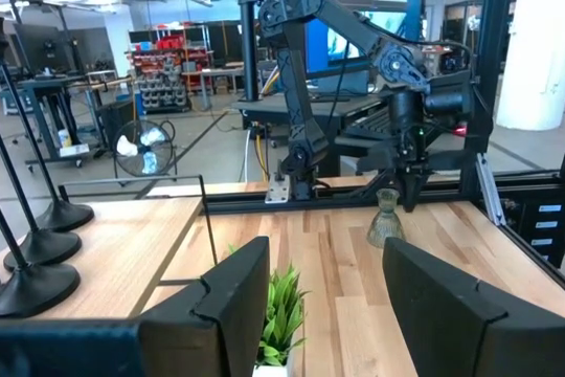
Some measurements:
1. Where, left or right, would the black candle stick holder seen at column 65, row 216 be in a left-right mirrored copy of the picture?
right
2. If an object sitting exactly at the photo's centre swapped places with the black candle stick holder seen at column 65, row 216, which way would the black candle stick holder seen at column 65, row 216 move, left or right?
right
